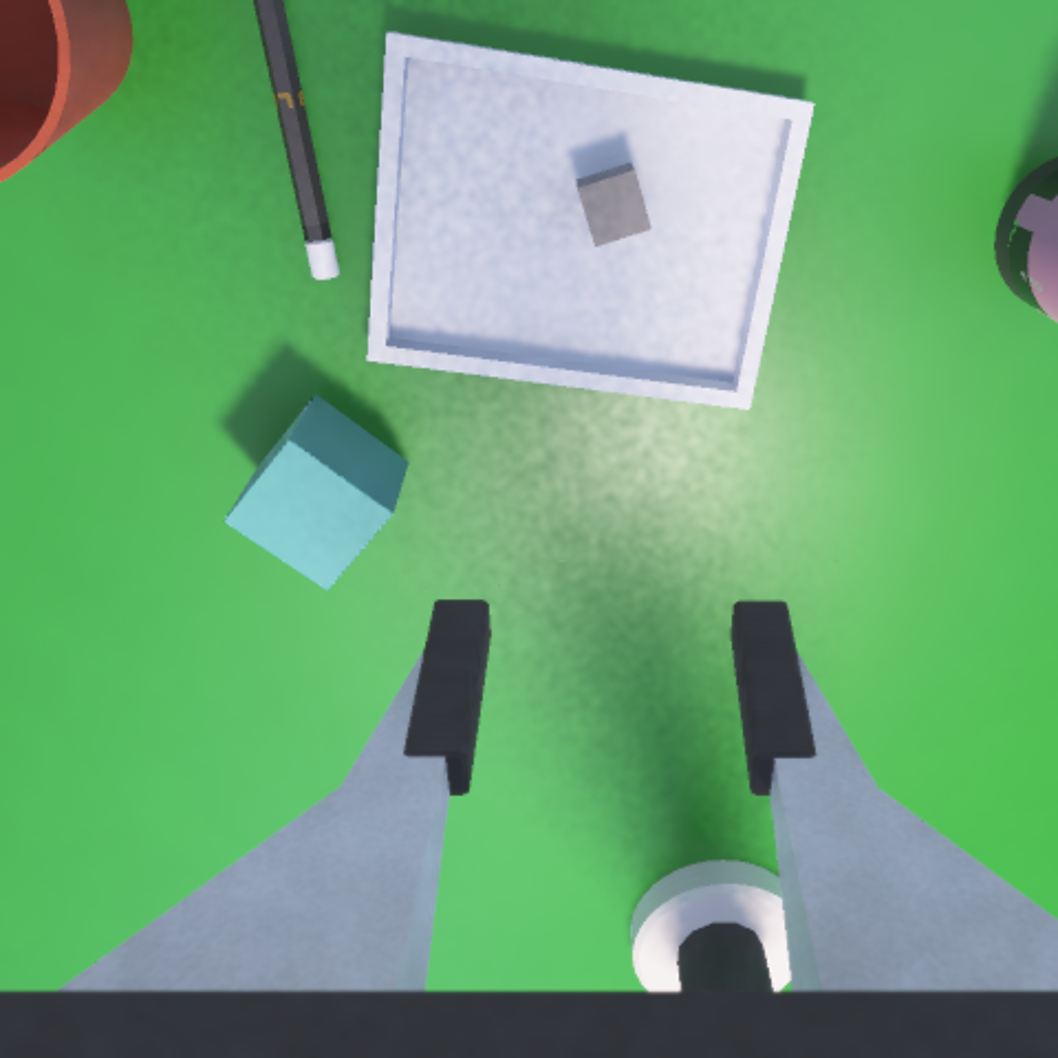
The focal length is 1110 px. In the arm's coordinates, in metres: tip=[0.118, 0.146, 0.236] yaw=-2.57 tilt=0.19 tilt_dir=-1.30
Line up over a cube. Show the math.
Cube: at (613, 203)
Spot straight below the gripper: (568, 219)
Offset right in the picture ≈ 0.015 m
Offset up in the picture ≈ 0.009 m
Picture right, in the arm's axes = (cos(yaw), sin(yaw)) = (cos(-2.57), sin(-2.57)) = (-0.841, -0.541)
Picture up, in the arm's axes = (-sin(yaw), cos(yaw)) = (0.541, -0.841)
Move = offset right · picture right + offset up · picture up = 0.015 · (-0.841, -0.541) + 0.009 · (0.541, -0.841) = (-0.008, -0.016) m
Goal = tip + move = (0.118, 0.146) + (-0.008, -0.016) = (0.110, 0.130) m
Distance to move = √((-0.008)² + (-0.016)²) = 0.018 m
Already lined up (within 0.02 m)? 0.018 < 0.02, so yes
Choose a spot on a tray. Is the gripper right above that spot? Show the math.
Tray: at (523, 241)
Spot straight below the gripper: (568, 219)
Offset right in the picture ≈ -0.018 m
Offset up in the picture ≈ -0.008 m
Picture right, in the arm's axes = (cos(yaw), sin(yaw)) = (cos(-2.57), sin(-2.57)) = (-0.841, -0.541)
Picture up, in the arm's axes = (-sin(yaw), cos(yaw)) = (0.541, -0.841)
Move = offset right · picture right + offset up · picture up = -0.018 · (-0.841, -0.541) + (-0.008) · (0.541, -0.841) = (0.011, 0.016) m
Goal = tip + move = (0.118, 0.146) + (0.011, 0.016) = (0.129, 0.162) m
Distance to move = √(0.011² + 0.016²) = 0.019 m
Lined up (within 0.02 m)? 0.019 < 0.02, so yes
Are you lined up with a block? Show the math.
Block: at (320, 494)
Spot straight below the gripper: (568, 219)
Offset right in the picture ≈ -0.094 m
Offset up in the picture ≈ -0.091 m
Picture right, in the arm's axes = (cos(yaw), sin(yaw)) = (cos(-2.57), sin(-2.57)) = (-0.841, -0.541)
Picture up, in the arm's axes = (-sin(yaw), cos(yaw)) = (0.541, -0.841)
Move = offset right · picture right + offset up · picture up = -0.094 · (-0.841, -0.541) + (-0.091) · (0.541, -0.841) = (0.030, 0.127) m
Goal = tip + move = (0.118, 0.146) + (0.030, 0.127) = (0.148, 0.273) m
Distance to move = √(0.030² + 0.127²) = 0.130 m
Lined up (within 0.02 m)? 0.130 ≥ 0.02, so no
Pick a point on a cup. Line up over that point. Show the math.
Cup: at (12, 82)
Spot straight below the gripper: (568, 219)
Offset right in the picture ≈ -0.194 m
Offset up in the picture ≈ 0.048 m
Picture right, in the arm's axes = (cos(yaw), sin(yaw)) = (cos(-2.57), sin(-2.57)) = (-0.841, -0.541)
Picture up, in the arm's axes = (-sin(yaw), cos(yaw)) = (0.541, -0.841)
Move = offset right · picture right + offset up · picture up = -0.194 · (-0.841, -0.541) + 0.048 · (0.541, -0.841) = (0.189, 0.065) m
Goal = tip + move = (0.118, 0.146) + (0.189, 0.065) = (0.307, 0.211) m
Distance to move = √(0.189² + 0.065²) = 0.200 m
Already lined up (within 0.02 m)? 0.200 ≥ 0.02, so no
